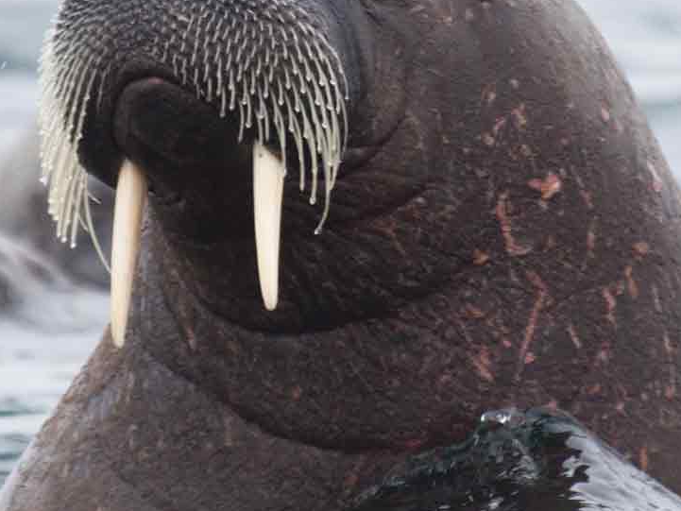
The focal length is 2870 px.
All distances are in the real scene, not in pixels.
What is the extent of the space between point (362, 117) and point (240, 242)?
1.04ft

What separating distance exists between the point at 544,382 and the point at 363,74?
706 mm

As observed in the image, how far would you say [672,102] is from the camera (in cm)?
1653

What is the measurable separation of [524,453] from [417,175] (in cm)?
57

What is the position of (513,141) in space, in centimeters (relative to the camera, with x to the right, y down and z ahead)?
(32, -21, 535)

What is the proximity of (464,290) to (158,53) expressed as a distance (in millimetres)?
857

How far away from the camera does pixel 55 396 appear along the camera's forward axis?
870 centimetres

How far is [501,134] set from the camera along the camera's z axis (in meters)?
5.34

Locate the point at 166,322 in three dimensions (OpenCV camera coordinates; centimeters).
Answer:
(-33, 13, 545)

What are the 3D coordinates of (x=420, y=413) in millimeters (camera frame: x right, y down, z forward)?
(149, 293, 5352)

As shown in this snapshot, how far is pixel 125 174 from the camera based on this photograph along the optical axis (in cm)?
496

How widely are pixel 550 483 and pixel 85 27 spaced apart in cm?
125

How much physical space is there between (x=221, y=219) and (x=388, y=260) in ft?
1.12

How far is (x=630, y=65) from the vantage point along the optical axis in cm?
1828

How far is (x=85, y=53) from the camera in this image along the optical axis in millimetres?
4862

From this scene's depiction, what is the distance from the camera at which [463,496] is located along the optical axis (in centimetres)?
535

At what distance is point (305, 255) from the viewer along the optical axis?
206 inches

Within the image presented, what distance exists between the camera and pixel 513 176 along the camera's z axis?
536cm
